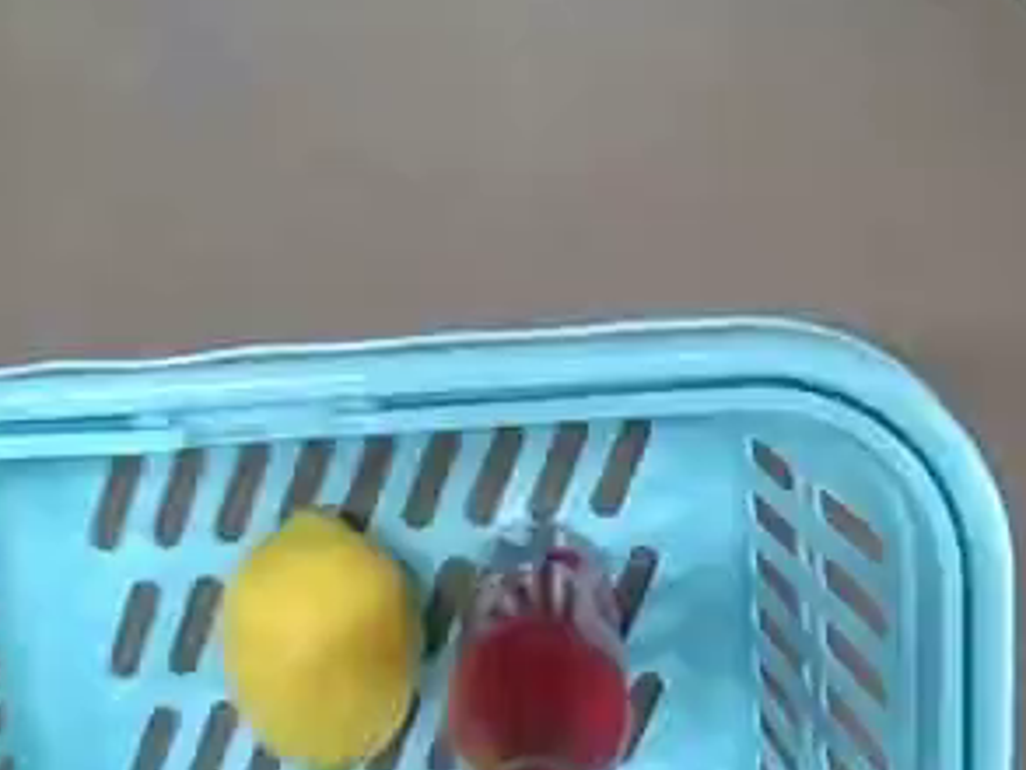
1. Swiping on a touchscreen showing this image from the red drink bottle at pixel (541, 705) straight over to the yellow fruit at pixel (320, 638), would the swipe go right or left? Format: JSON
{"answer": "left"}
2. To look directly at the yellow fruit at pixel (320, 638), should a person facing the camera head-on turn right or left? Format: JSON
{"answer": "right"}
